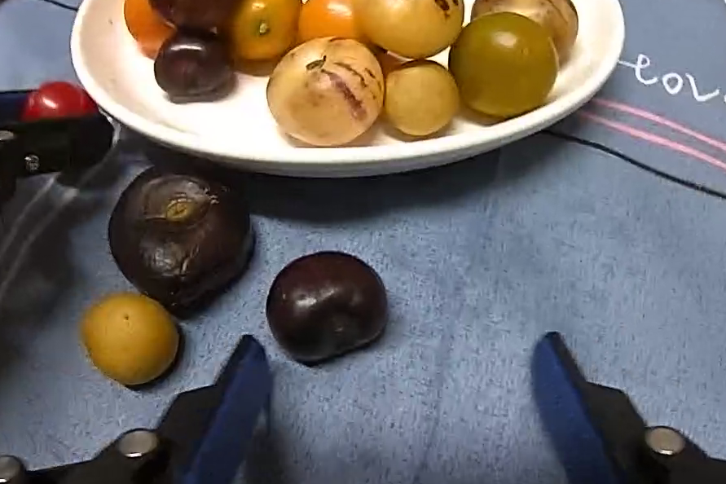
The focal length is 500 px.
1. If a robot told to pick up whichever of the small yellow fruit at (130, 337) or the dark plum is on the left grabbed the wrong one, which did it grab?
the dark plum
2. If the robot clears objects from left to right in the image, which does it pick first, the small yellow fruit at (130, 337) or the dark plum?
the small yellow fruit
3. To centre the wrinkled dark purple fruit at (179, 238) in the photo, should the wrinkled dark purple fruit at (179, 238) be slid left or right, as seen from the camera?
right
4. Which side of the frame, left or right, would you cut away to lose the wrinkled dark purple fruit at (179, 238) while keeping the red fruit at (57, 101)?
right
